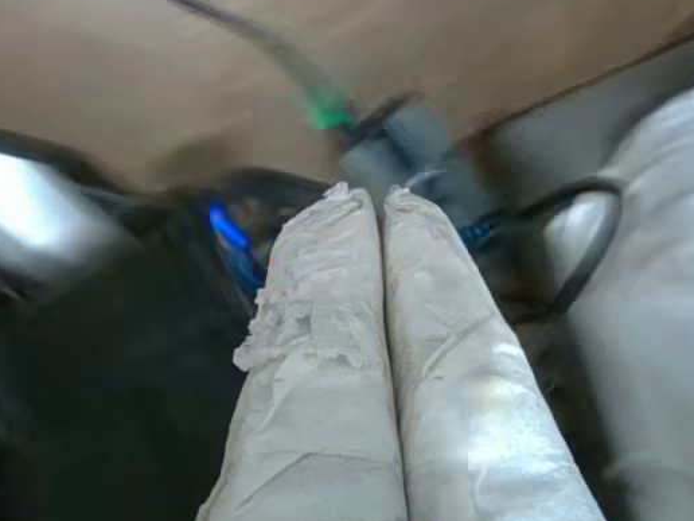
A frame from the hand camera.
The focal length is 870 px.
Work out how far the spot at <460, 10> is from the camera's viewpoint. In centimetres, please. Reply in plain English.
About 98.8 centimetres from the camera.

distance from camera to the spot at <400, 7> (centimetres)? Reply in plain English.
Looks like 97.2 centimetres.

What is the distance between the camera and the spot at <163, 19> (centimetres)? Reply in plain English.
Around 92.3 centimetres.

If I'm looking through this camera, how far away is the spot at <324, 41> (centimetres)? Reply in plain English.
96.7 centimetres, roughly.

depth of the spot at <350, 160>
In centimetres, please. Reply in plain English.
It's about 95.7 centimetres away.

